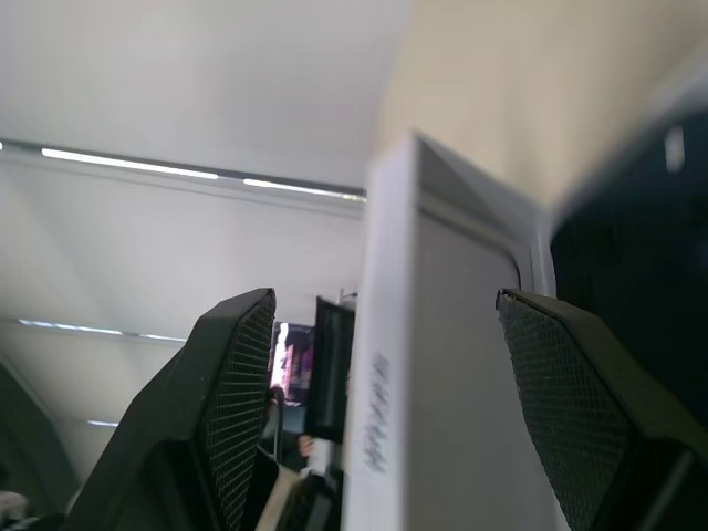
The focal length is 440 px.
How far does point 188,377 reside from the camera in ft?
0.212

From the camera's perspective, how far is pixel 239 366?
0.238 feet

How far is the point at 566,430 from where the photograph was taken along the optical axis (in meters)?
0.071

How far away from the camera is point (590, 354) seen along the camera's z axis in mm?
67

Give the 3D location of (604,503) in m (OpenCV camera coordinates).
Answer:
(0.037, 0.034, 0.062)

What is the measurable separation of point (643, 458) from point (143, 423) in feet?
0.220

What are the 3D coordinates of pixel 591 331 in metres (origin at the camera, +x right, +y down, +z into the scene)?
(0.041, 0.011, 0.073)

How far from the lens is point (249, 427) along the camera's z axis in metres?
0.078

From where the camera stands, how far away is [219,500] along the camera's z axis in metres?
0.065

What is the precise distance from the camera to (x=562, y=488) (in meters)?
0.074

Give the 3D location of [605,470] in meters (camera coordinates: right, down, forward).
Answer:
(0.037, 0.029, 0.061)

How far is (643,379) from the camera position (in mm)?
64

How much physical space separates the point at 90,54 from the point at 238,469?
41.46 inches

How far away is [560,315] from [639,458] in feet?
0.087

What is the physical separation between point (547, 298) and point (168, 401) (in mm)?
75

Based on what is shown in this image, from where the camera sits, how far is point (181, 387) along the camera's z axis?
6.3 cm
